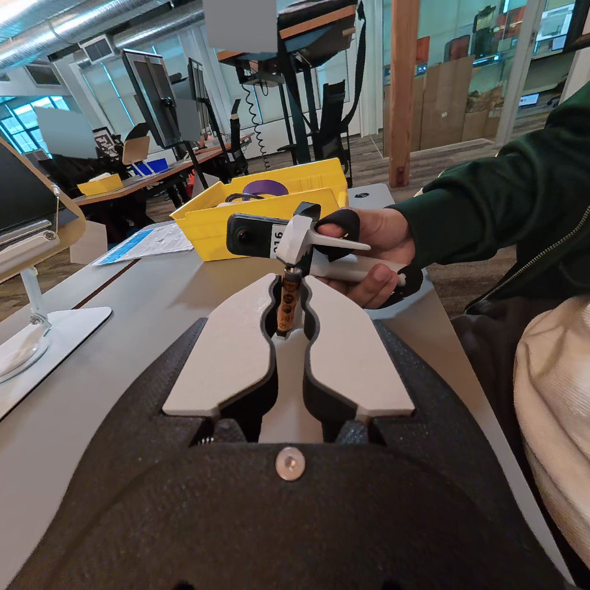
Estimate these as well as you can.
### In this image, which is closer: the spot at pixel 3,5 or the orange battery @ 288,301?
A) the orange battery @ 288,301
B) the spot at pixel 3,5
A)

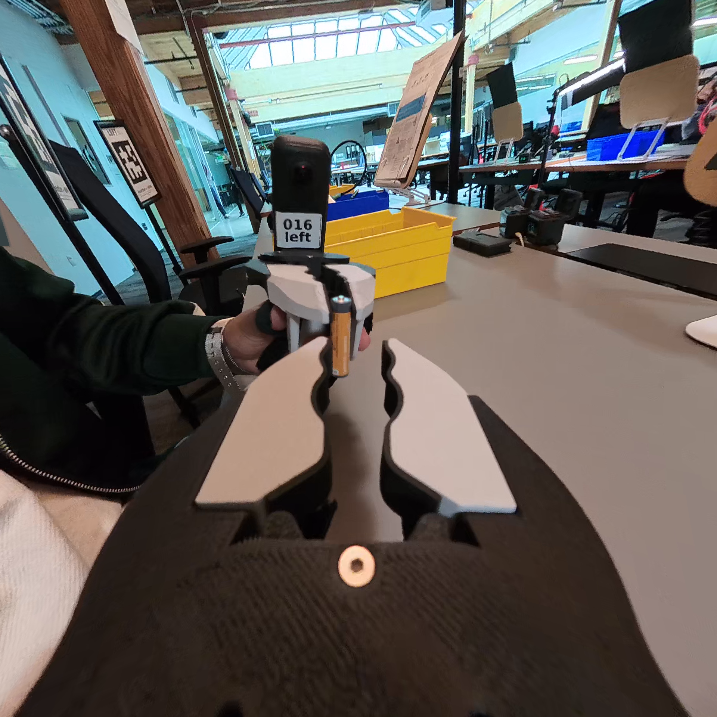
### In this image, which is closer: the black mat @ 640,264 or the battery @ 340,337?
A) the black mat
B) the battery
B)

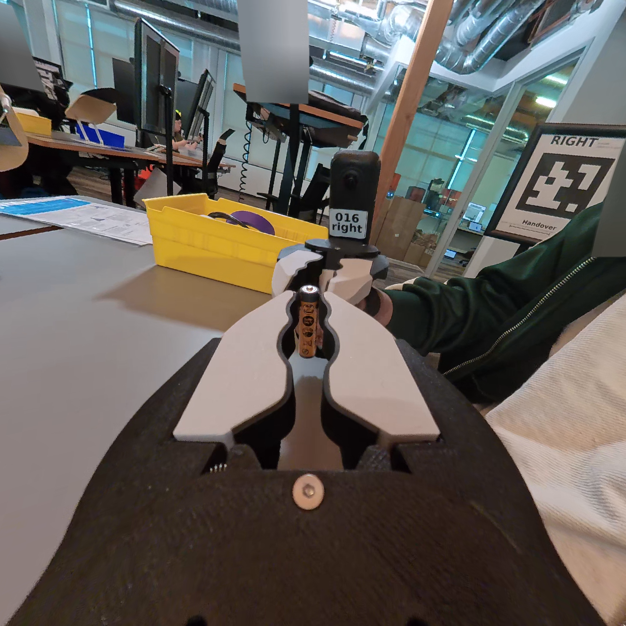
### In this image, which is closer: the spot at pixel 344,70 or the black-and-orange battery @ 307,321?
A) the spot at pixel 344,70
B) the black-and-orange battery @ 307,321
B)

